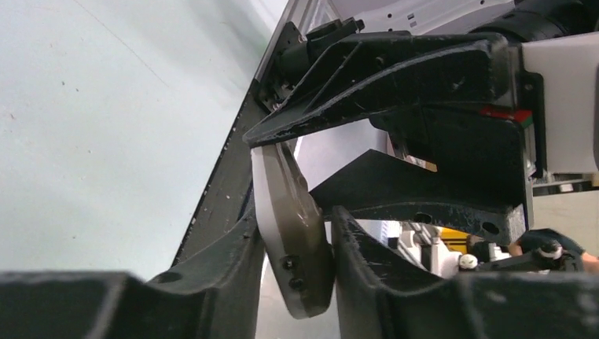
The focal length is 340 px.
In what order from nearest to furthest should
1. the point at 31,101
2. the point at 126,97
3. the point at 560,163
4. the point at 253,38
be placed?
the point at 560,163, the point at 31,101, the point at 126,97, the point at 253,38

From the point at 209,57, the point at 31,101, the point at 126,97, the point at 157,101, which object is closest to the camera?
the point at 31,101

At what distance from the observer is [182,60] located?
397 millimetres

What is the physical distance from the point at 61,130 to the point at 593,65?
342mm

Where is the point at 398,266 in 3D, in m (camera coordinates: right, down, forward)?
(0.024, 0.024, 0.083)

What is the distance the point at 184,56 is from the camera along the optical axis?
0.400 m

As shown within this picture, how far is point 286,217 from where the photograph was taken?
102 millimetres

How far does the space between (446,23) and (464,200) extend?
13.88 inches

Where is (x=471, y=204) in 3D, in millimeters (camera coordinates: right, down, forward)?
(79, 16, 155)

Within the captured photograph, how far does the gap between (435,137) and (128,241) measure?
0.913ft

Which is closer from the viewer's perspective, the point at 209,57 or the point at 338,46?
the point at 338,46

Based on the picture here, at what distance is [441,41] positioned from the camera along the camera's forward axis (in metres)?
0.128

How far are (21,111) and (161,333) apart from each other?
0.972ft

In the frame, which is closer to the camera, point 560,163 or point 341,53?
point 560,163

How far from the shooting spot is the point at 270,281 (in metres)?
0.447

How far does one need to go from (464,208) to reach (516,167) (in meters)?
0.029

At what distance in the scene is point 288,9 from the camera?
0.604 meters

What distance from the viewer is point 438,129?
16.5cm

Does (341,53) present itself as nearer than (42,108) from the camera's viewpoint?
Yes

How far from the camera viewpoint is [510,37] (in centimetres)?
16.8

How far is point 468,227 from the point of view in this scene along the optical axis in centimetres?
16.4

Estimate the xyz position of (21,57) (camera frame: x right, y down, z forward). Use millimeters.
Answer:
(-220, -89, 267)

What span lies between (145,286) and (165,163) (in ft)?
1.105
